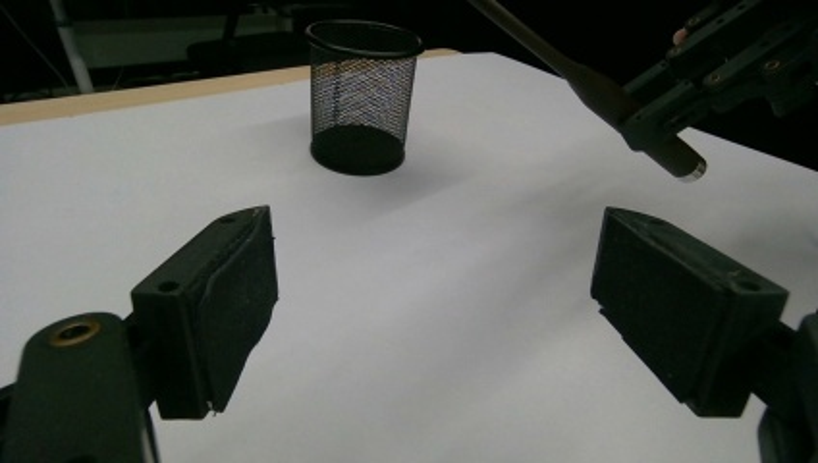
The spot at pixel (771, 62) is 15 cm above the table.
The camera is 18 cm above the table.
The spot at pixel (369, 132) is 4 cm above the table.
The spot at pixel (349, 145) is 3 cm above the table.
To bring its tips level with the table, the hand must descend 11 cm.
